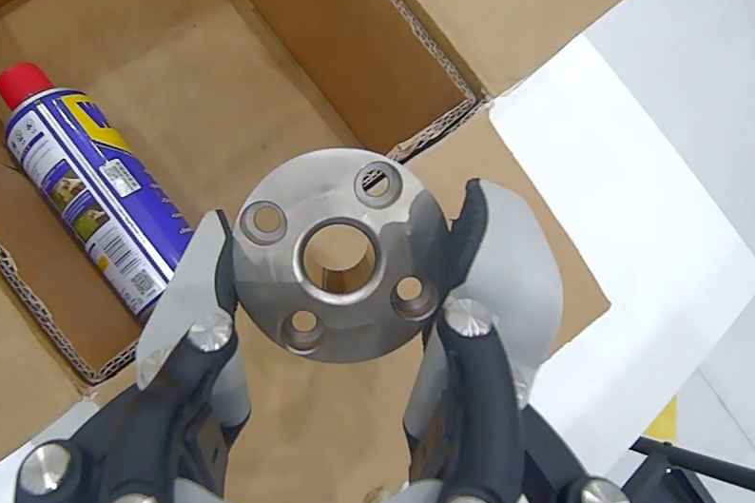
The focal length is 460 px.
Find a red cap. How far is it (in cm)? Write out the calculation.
Position in the image: (24, 85)
Opposite edges: (0, 95), (41, 71)
Span in the image = sqrt((41 - 0)**2 + (95 - 71)**2) = 48 px
Physical span ~ 3.1 cm
Distance = focal length * physical span / span in the image = 460 * 3.1 / 48 = 29.7 cm
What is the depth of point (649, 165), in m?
0.423
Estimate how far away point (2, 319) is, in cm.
18.4
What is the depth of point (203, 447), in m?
0.082
